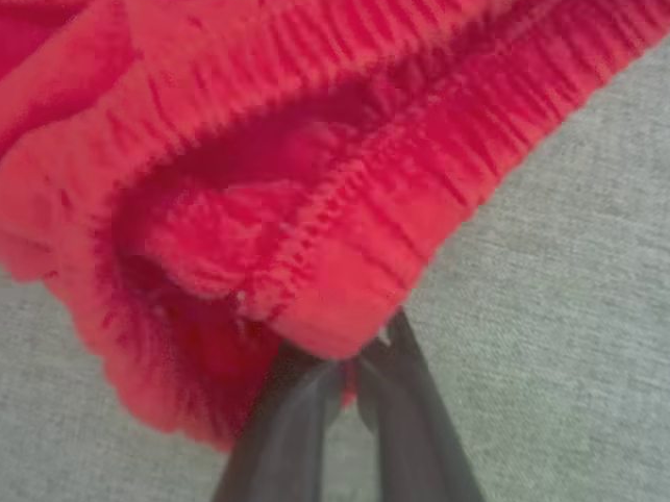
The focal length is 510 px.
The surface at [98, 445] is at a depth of 121 millimeters.
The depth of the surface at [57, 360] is 121 millimeters.
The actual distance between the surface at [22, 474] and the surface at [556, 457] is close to 123 millimeters.
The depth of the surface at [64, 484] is 122 millimeters.
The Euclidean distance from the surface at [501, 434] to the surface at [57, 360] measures 102 millimeters.
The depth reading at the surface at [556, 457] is 113 millimeters.
